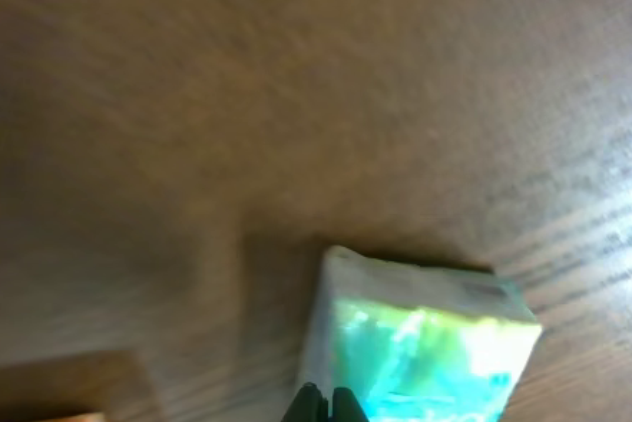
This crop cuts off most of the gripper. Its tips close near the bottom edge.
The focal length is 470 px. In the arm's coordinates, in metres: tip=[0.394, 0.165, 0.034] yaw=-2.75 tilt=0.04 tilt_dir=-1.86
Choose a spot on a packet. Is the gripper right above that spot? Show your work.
Packet: at (424, 333)
Going straight down, the gripper lands at: (322, 367)
Error right in the image ≈ 0.022 m
Error up in the image ≈ 0.009 m
Image right, in the arm's axes = (cos(yaw), sin(yaw)) = (cos(-2.75), sin(-2.75)) = (-0.924, -0.382)
Image up, in the arm's axes = (-sin(yaw), cos(yaw)) = (0.382, -0.924)
Move = error right × image right + error up × image up = 0.022 × (-0.924, -0.382) + 0.009 × (0.382, -0.924) = (-0.017, -0.017) m
Target = tip + move = (0.394, 0.165) + (-0.017, -0.017) = (0.377, 0.148) m
Distance to move = √((-0.017)² + (-0.017)²) = 0.024 m
Lined up (within 0.02 m)? 0.024 ≥ 0.02, so no
